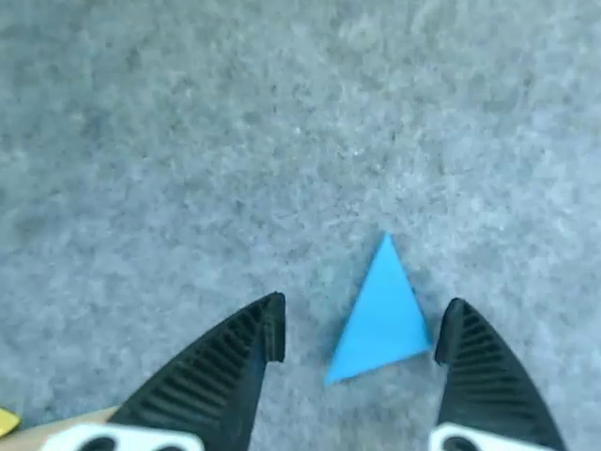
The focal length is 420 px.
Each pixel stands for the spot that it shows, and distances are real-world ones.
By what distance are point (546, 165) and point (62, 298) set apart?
0.16 m

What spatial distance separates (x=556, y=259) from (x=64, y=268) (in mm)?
155

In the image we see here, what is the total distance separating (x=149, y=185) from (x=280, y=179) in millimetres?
42

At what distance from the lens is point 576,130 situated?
0.381 feet

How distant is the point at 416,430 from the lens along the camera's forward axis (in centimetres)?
13.7

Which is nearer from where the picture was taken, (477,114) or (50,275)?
(477,114)

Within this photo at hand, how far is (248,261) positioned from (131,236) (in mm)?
39

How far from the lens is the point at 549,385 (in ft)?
0.42

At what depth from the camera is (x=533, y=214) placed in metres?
0.12

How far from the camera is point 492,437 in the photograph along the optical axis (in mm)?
76

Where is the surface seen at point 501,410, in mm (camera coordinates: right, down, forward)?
(37, 36, 82)

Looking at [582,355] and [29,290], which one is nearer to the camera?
[582,355]

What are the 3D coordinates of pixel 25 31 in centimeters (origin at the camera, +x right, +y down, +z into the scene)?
(-8.9, -6.1, 13.2)

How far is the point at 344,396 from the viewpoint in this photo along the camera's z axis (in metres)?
0.14

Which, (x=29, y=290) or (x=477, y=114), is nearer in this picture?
(x=477, y=114)

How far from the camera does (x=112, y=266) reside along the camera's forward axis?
14.1 centimetres

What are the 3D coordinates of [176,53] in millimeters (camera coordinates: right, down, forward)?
(-40, -52, 127)

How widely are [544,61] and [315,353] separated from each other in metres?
0.11

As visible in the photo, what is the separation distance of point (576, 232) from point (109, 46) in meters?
0.15

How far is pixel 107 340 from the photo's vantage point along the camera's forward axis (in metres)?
0.15

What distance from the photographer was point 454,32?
11.6 cm
